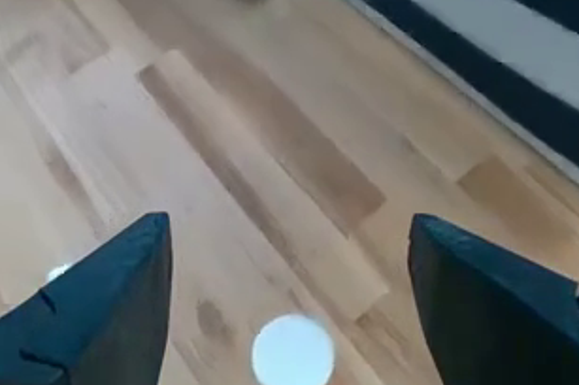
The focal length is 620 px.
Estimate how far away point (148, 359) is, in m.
0.089
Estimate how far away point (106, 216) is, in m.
0.481
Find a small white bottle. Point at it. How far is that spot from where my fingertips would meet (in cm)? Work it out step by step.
Where the fingertips would meet: pixel (303, 239), depth ≈ 10.9 cm
Small white bottle: pixel (291, 359), depth ≈ 34.0 cm
Forward = object depth - fingertip depth = 34.0 - 10.9 = 23.1 cm
Right of the fingertips ≈ 1.6 cm
Down from the fingertips ≈ 10.6 cm
Straight-line distance = sqrt(forward^2 + right^2 + down^2) = sqrt(23.1^2 + 1.6^2 + 10.6^2) = 25.5 cm
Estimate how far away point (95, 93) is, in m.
0.547
